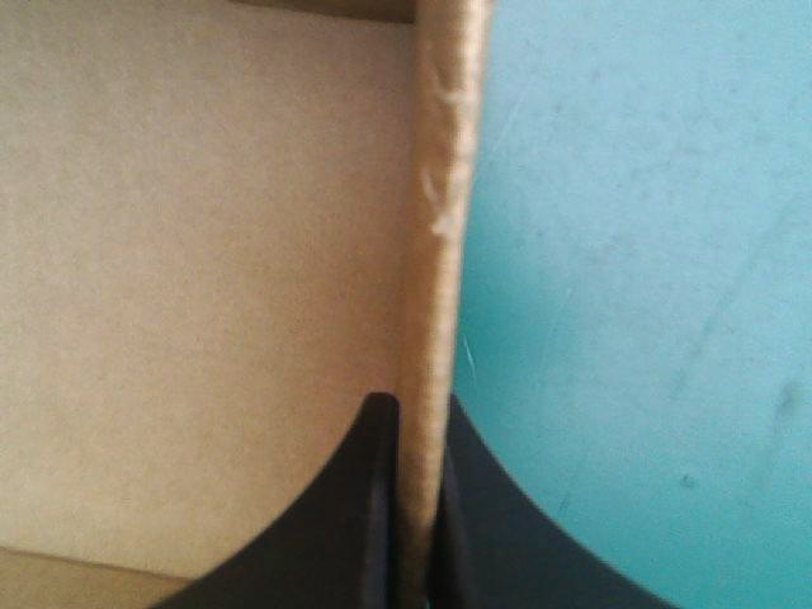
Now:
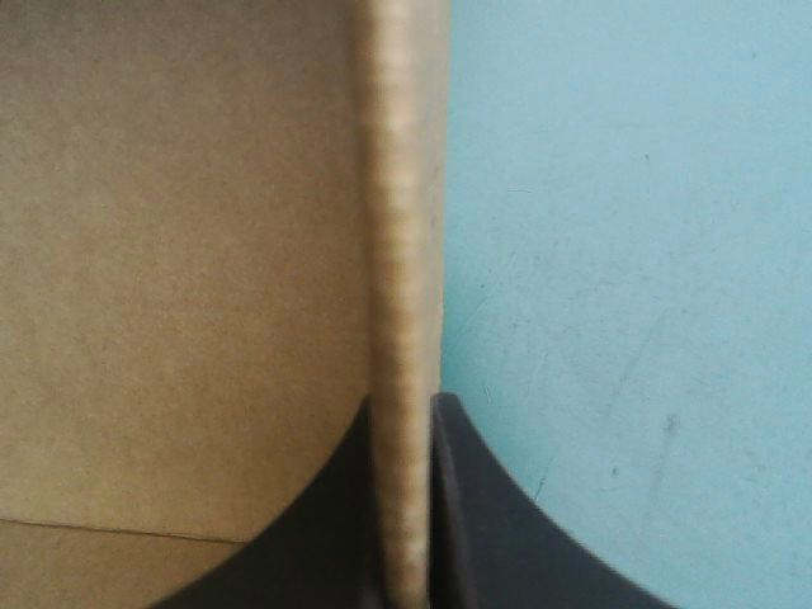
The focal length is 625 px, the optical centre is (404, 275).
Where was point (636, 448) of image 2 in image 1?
[726, 441]
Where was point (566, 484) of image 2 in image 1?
[605, 501]
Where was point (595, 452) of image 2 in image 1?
[656, 450]
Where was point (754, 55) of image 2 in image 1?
out of view
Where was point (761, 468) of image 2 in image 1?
out of view
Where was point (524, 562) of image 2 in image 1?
on the gripper
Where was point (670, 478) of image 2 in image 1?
[780, 485]
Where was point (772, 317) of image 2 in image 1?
out of view
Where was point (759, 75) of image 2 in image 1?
out of view
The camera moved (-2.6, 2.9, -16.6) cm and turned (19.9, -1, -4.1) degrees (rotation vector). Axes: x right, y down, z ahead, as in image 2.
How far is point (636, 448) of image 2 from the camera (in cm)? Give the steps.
Match in image 1: (726, 441)
Lens distortion: small
Corrected for the turn = (726, 441) rotated by (-19.9, 1, 4.1) degrees = (778, 742)
Parallax in y = 742 − 448 = 294 px
Pixels from centre = 742 − 275 = 467 px
Depth = (focal length × move down − pixels from centre × move ahead) ÷ parallax = (625 × 2.9 − 467 × (-16.6)) ÷ 294 = (1812.5 − (-7752.2)) ÷ 294 = 9564.7 ÷ 294 = 32.5 cm
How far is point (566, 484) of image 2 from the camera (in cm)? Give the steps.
Match in image 1: (605, 501)
Lens distortion: small
Corrected for the turn = (605, 501) rotated by (-19.9, 1, 4.1) degrees = (635, 818)
Parallax in y = 818 − 484 = 334 px
Pixels from centre = 818 − 275 = 543 px
Depth = (focal length × move down − pixels from centre × move ahead) ÷ parallax = (625 × 2.9 − 543 × (-16.6)) ÷ 334 = (1812.5 − (-9013.8)) ÷ 334 = 10826.3 ÷ 334 = 32.4 cm
